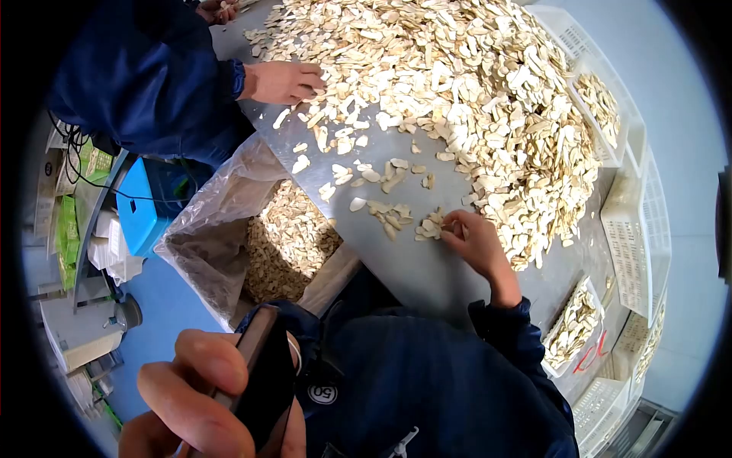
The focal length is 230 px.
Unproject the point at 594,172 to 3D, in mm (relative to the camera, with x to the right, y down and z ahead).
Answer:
(491, -122, 348)

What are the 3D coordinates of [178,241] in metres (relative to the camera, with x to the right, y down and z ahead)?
(-0.615, 0.046, 0.520)

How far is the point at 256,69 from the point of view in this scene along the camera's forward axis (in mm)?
279

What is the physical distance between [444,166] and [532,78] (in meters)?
0.243

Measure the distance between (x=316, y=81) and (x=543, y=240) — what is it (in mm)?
606

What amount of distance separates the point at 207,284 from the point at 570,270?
93.6 cm

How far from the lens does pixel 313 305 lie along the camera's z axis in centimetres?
50.2

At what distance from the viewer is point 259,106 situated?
395mm

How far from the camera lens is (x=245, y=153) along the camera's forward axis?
0.524m

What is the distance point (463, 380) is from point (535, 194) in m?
0.346

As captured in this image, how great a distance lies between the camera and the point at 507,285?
0.302 metres

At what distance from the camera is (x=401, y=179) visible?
41.8 centimetres

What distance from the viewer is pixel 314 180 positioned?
399 mm

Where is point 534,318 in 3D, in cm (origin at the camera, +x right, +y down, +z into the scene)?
(38.5, 22.8, 44.8)

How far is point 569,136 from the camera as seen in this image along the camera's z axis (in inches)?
11.63

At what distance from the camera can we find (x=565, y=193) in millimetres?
372

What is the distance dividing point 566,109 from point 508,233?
275 millimetres

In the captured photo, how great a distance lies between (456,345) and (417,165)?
1.037ft
